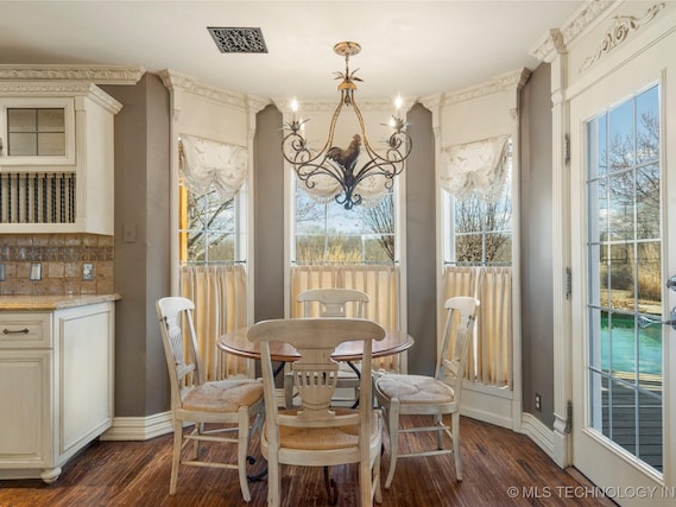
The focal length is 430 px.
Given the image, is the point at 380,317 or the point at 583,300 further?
the point at 380,317

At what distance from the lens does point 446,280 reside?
343 centimetres

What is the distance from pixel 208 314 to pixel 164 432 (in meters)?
0.88

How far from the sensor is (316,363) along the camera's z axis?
1714mm

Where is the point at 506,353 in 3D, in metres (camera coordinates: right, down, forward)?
(1.25, 0.74, 3.14)

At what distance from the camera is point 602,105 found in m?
2.17

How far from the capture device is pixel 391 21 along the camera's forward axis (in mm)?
2394

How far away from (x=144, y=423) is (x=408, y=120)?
3.07m

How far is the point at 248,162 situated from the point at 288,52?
1.02 meters

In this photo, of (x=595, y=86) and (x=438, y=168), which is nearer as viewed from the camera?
(x=595, y=86)

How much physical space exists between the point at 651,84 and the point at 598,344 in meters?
1.30

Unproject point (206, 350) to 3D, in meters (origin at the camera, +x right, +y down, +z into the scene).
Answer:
(-1.02, 0.75, 3.30)

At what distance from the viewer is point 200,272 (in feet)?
10.9

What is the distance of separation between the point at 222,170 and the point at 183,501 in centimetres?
229

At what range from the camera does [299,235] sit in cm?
368

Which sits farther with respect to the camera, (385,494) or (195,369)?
(195,369)

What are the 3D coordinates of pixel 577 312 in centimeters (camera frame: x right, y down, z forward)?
(136, 34, 238)

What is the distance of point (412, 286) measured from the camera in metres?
3.53

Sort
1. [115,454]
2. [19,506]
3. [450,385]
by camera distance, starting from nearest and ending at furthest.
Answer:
[19,506] < [115,454] < [450,385]

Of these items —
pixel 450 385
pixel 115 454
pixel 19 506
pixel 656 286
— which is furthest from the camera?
pixel 450 385

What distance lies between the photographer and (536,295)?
114 inches

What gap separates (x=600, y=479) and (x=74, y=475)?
2903 millimetres

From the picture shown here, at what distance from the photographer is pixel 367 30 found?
2484 millimetres
